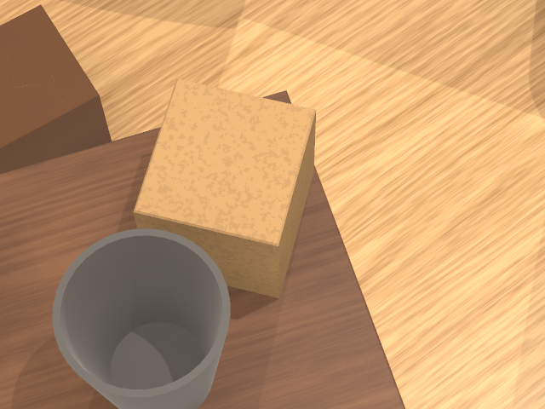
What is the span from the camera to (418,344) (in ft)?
2.21

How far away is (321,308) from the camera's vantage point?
611 millimetres

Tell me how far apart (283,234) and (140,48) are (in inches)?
8.42

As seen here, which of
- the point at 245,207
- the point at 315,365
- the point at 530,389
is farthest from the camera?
the point at 530,389

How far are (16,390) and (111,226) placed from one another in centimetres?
8.6

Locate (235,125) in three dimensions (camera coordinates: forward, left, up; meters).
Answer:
(0.577, 0.016, 0.033)

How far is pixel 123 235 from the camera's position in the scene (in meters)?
0.54

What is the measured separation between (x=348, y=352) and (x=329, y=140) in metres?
0.15

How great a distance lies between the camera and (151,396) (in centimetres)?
51.5

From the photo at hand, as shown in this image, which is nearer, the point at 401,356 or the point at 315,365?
the point at 315,365

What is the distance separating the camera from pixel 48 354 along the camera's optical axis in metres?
0.60

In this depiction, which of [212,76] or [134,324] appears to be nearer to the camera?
[134,324]

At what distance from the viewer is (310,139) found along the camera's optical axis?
0.58m

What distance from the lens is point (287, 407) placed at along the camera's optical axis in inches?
23.33

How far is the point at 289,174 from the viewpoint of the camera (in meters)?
0.57

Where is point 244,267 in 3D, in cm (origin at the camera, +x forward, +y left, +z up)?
(58.7, 1.2, -2.7)

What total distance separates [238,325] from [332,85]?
17.7 centimetres
